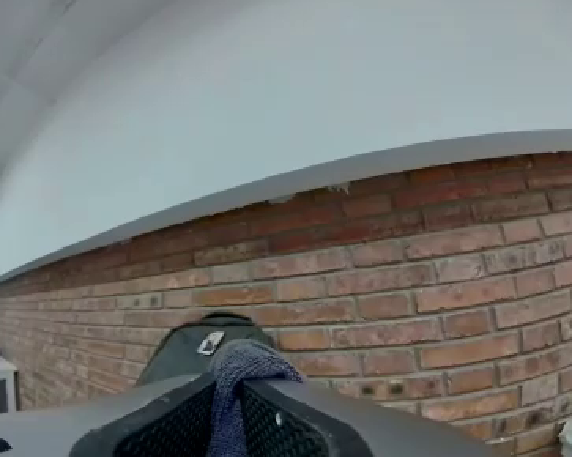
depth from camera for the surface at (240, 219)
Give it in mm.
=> 659
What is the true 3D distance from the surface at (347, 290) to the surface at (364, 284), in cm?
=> 4.0
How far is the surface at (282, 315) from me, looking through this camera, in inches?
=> 21.3
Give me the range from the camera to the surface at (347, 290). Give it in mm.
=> 526
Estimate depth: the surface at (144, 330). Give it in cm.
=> 62.3
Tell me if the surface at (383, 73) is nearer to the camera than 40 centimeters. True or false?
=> False.
